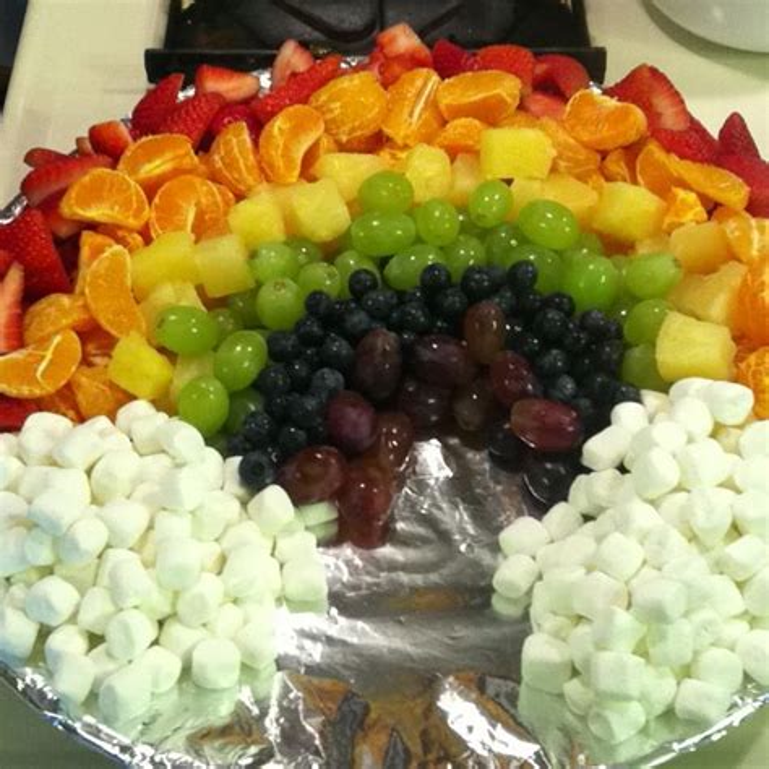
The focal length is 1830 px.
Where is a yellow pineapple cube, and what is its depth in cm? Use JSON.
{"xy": [695, 349], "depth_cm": 64.7}
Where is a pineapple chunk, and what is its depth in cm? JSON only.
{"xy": [711, 294], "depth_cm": 66.2}
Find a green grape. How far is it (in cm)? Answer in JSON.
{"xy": [382, 232], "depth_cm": 68.6}
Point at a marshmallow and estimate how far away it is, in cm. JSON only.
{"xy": [51, 601], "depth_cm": 59.1}
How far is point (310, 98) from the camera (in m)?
0.743
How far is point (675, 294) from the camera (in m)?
0.675
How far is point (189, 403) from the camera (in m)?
0.649
